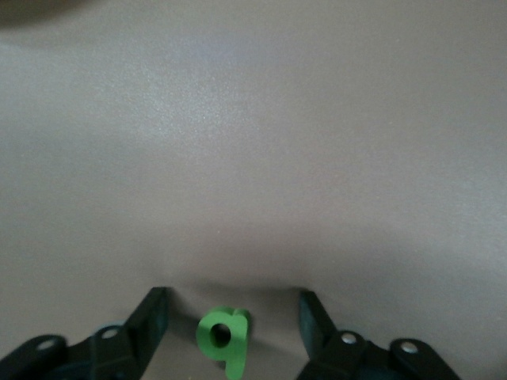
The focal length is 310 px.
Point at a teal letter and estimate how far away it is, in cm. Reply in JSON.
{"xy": [223, 330], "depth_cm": 15.3}
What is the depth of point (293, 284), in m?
0.15
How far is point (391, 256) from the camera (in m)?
0.15
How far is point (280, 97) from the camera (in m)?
0.15
